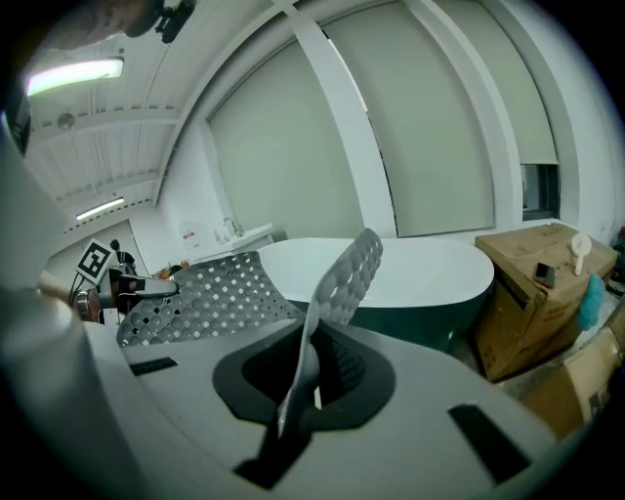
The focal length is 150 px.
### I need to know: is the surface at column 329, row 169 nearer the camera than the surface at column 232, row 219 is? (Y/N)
Y

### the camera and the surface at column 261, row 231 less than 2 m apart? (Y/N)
Y

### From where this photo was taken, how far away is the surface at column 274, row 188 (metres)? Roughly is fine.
The distance from the camera to the surface at column 274, row 188 is 1.4 m.

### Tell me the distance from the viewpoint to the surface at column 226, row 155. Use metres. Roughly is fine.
In camera coordinates, the surface at column 226, row 155 has a depth of 1.5 m.

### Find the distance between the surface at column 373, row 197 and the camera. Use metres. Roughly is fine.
The z-distance from the camera to the surface at column 373, row 197 is 0.9 m.

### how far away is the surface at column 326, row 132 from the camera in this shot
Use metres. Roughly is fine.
The camera sees the surface at column 326, row 132 at a depth of 1.0 m.

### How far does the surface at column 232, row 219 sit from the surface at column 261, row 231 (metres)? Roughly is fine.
The distance of the surface at column 261, row 231 from the surface at column 232, row 219 is about 0.8 m.

